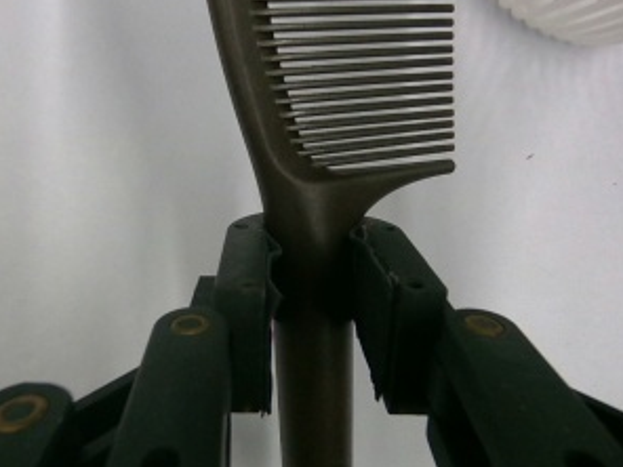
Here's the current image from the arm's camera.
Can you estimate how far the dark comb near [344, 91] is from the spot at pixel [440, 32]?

0.9 inches

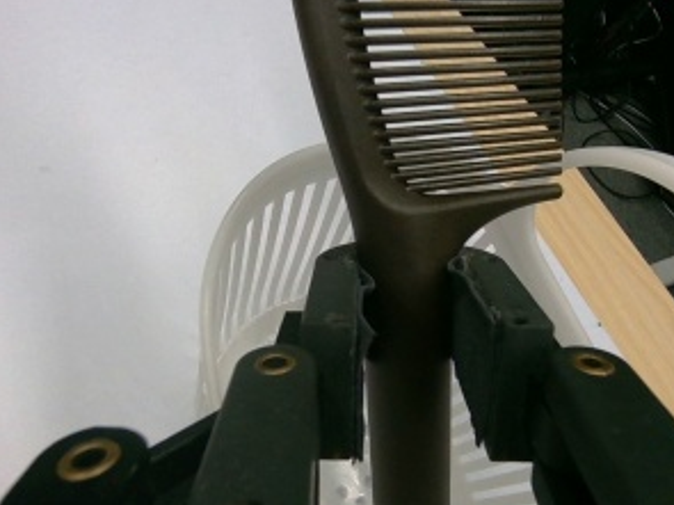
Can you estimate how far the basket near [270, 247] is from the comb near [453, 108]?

3.4 inches

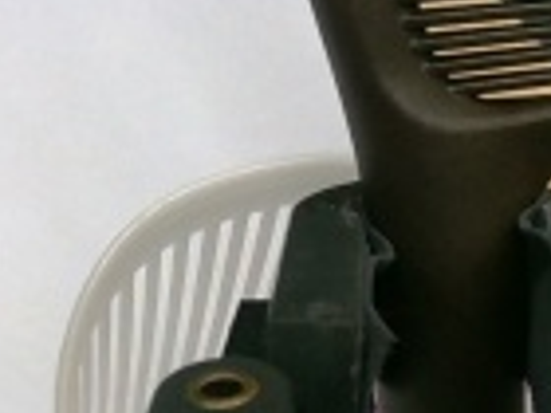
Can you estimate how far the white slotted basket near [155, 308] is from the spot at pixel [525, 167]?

4.5 inches

